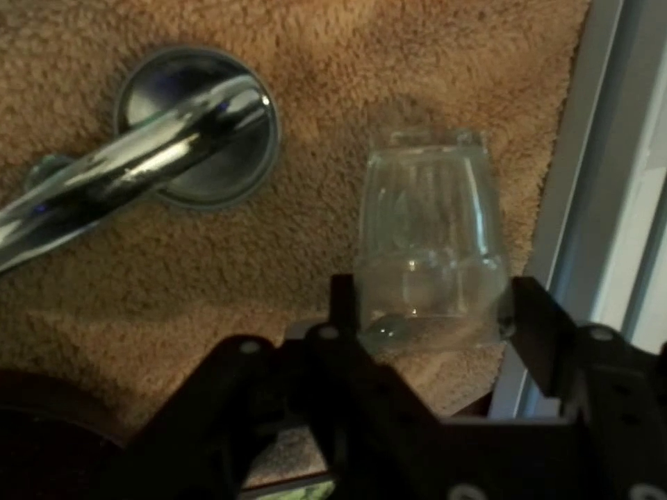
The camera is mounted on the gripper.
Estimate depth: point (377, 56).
It's roughly 16.4 centimetres from the lens.
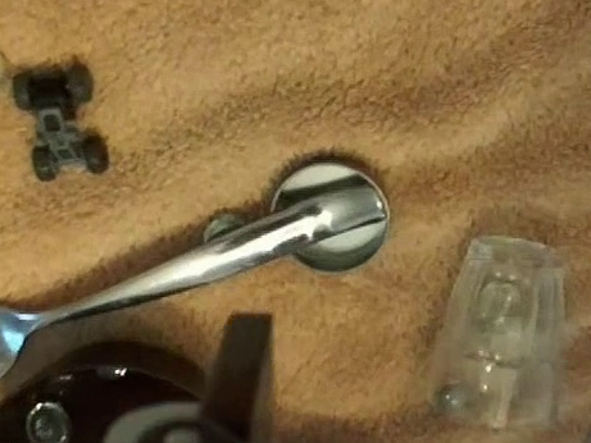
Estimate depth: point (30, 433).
It's roughly 36.2 centimetres from the lens.
